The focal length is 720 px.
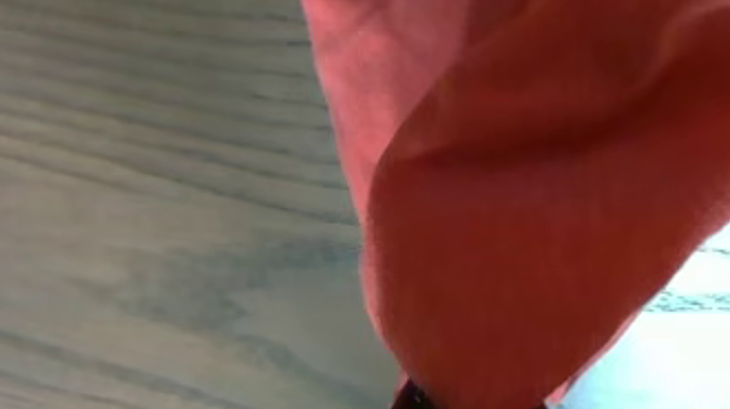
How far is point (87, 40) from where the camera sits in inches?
7.51

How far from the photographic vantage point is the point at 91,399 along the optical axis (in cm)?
27.0

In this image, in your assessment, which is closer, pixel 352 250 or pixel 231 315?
pixel 352 250

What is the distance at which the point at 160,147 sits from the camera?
7.87 inches

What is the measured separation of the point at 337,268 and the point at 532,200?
83 millimetres

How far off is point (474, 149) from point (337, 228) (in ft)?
0.221

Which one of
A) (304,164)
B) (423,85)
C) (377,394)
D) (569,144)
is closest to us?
(569,144)

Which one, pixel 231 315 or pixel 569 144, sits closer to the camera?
pixel 569 144

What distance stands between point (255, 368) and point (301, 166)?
0.251 ft

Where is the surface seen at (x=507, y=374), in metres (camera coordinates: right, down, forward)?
(0.018, 0.022, 0.092)

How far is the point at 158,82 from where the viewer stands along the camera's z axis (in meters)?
0.189

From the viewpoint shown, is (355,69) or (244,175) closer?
(355,69)

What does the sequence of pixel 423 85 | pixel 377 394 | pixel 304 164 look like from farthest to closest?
pixel 377 394 > pixel 304 164 > pixel 423 85

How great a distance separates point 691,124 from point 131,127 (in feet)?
0.467

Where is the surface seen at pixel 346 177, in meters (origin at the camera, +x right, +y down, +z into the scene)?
(-0.004, -0.007, 0.183)

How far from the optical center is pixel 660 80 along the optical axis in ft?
0.413

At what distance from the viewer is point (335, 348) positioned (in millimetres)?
215

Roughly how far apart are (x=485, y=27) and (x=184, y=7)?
2.98 inches

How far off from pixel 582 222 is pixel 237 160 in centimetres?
9.8

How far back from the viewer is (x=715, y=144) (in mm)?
129

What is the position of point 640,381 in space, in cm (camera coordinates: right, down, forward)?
(7.2, 4.6, 18.2)

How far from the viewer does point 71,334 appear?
0.255m

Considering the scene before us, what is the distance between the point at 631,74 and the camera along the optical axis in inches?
4.97
